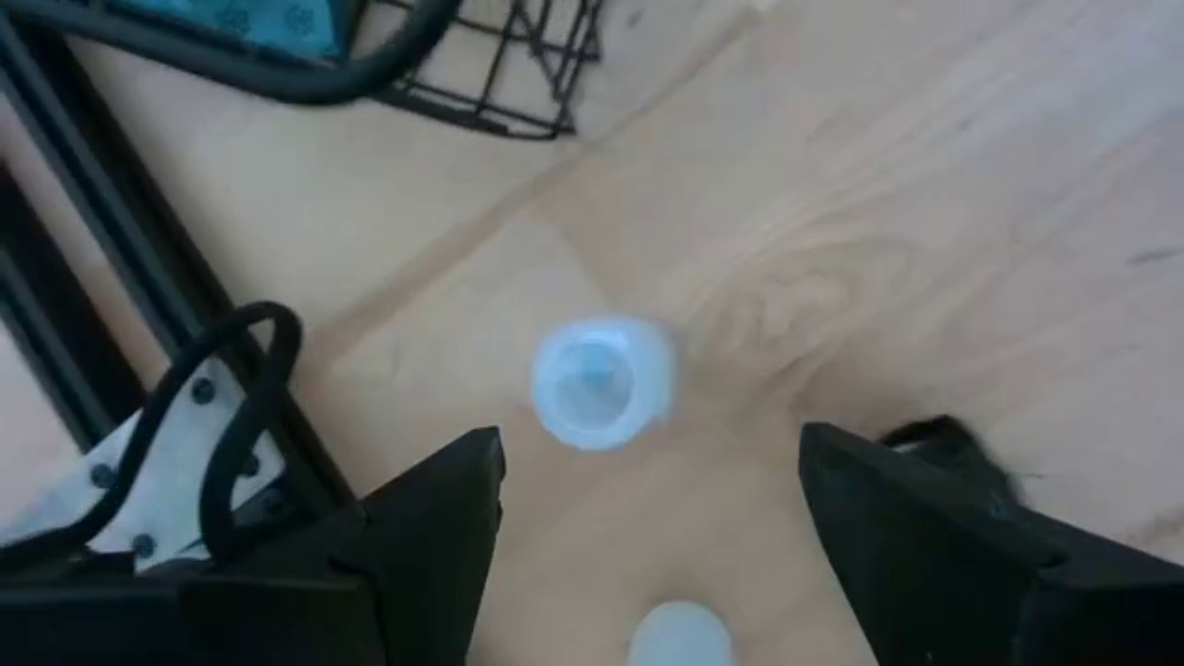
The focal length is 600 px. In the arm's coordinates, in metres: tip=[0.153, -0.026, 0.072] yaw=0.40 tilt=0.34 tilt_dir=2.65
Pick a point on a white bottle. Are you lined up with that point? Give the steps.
White bottle: at (602, 385)
Spot straight below the gripper: (688, 373)
Offset right in the image ≈ -0.018 m
Offset up in the image ≈ 0.004 m
Image right, in the arm's axes = (cos(yaw), sin(yaw)) = (cos(0.40), sin(0.40)) = (0.921, 0.389)
Image up, in the arm's axes = (-sin(yaw), cos(yaw)) = (-0.389, 0.921)
Move = offset right * image right + offset up * image up = -0.018 * (0.921, 0.389) + 0.004 * (-0.389, 0.921) = (-0.018, -0.003) m
New position = tip + move = (0.153, -0.026) + (-0.018, -0.003) = (0.135, -0.029) m
Length of the move = sqrt((-0.018)^2 + (-0.003)^2) = 0.018 m
Lined up (within 0.02 m)? 0.018 < 0.02, so yes
